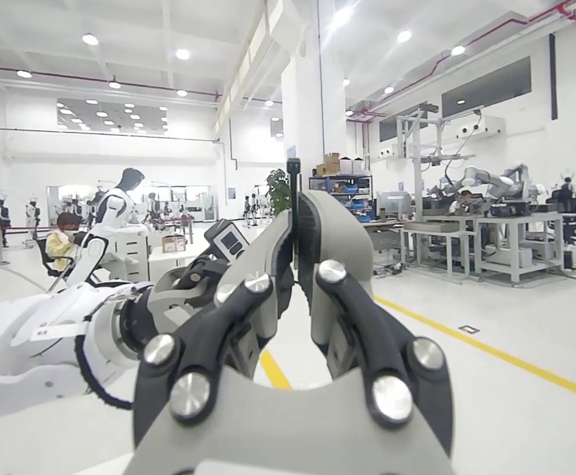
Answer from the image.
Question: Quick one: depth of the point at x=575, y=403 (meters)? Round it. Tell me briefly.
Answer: Along the camera's viewing axis, the point at x=575, y=403 is 1.49 meters out.

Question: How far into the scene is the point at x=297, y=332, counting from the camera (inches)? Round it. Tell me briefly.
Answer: Measured from the camera, the point at x=297, y=332 is 95 inches away.

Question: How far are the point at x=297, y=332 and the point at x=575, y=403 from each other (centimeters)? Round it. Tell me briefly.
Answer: The distance of the point at x=297, y=332 from the point at x=575, y=403 is about 172 centimeters.

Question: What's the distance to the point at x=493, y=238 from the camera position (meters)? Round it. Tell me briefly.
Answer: The point at x=493, y=238 has a depth from the camera of 3.63 meters.

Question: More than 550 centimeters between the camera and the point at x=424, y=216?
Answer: no

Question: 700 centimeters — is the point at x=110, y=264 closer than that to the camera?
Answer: yes

